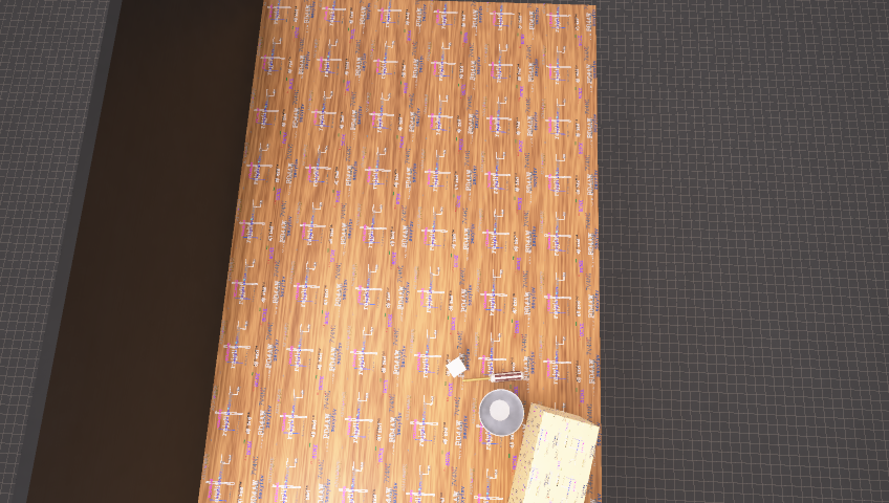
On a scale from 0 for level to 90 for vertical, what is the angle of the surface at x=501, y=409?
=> Approximately 0°.
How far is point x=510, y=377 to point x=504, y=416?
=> Approximately 8.9 centimetres.
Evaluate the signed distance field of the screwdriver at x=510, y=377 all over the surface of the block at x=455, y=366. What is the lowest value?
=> Approximately 1.5 centimetres.
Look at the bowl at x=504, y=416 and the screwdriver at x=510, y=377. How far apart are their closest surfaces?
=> Approximately 2.4 centimetres.
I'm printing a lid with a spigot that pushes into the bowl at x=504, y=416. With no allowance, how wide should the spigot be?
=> Approximately 9.6 centimetres.
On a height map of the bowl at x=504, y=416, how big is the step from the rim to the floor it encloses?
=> Approximately 4.2 centimetres.
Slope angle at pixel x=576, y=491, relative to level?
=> Approximately 0°.
